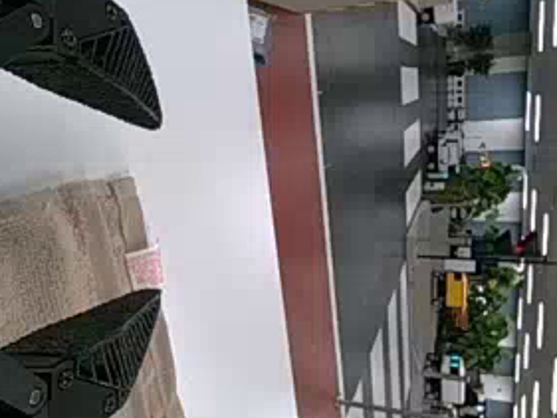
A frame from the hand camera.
1. Distance of the towel at [48, 250] from the lens in metres?
0.21 meters.
2. Distance of pixel [324, 286] from the lens in metres?
3.17 meters.
3. Distance of pixel [389, 278] from the lens in metres?
5.25 meters.
4. Distance of pixel [222, 260] from the lens in metres?
0.35 meters.
